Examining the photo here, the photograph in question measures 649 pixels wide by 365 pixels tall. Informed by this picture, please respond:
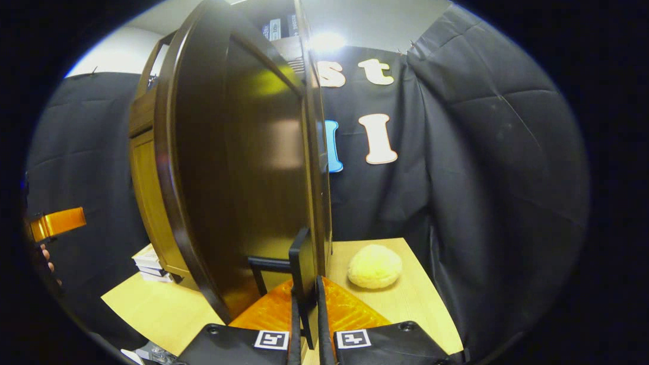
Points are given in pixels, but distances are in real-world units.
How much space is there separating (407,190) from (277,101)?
0.907 meters

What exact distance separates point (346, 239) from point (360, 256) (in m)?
0.420

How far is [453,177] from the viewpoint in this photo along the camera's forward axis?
781 millimetres

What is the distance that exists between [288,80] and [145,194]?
57.5cm

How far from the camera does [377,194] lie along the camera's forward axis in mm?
946

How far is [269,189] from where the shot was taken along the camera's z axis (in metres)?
0.175

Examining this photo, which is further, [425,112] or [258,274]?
[425,112]

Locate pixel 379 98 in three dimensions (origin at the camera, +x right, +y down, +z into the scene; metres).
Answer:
(0.320, -0.546, 0.955)

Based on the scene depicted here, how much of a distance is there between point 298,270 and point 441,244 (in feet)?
3.273

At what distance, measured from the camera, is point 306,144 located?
0.299m

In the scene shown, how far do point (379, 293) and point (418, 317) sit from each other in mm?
159

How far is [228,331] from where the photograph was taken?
50 mm

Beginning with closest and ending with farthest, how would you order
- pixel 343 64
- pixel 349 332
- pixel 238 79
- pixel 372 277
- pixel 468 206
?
1. pixel 349 332
2. pixel 238 79
3. pixel 372 277
4. pixel 468 206
5. pixel 343 64

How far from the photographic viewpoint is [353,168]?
3.102 ft

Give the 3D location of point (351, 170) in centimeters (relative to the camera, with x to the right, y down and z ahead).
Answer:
(13.6, -7.2, 94.6)

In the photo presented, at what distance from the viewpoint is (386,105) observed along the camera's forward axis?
3.129 feet

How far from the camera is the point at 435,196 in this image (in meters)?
0.860

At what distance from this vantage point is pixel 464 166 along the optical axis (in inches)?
28.59

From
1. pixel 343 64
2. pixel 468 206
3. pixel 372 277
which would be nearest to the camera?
pixel 372 277

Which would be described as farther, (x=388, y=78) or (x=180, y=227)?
(x=388, y=78)

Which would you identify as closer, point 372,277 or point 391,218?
point 372,277

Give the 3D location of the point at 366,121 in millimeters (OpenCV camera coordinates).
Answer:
(228, -365, 946)

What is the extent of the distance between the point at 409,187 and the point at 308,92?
0.829 metres
